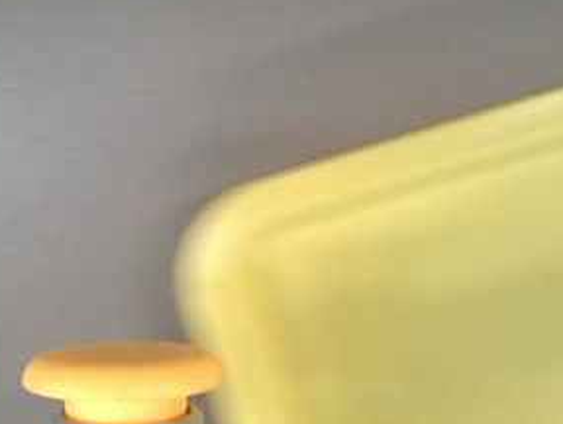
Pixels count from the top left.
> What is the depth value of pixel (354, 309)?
Somewhere near 304 mm.
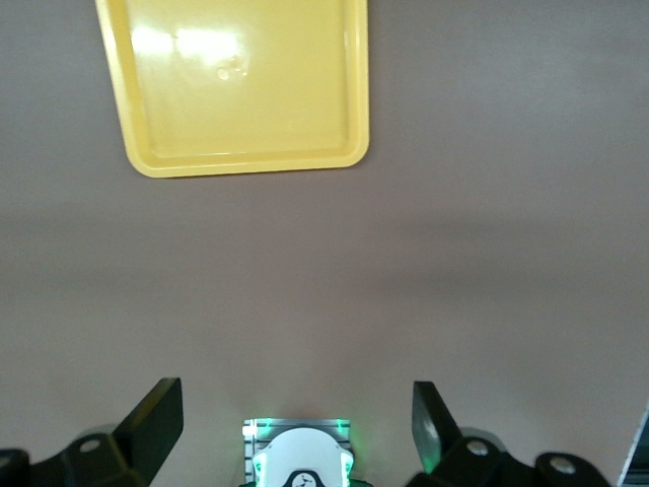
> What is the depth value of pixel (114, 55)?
Somewhere near 497 mm.
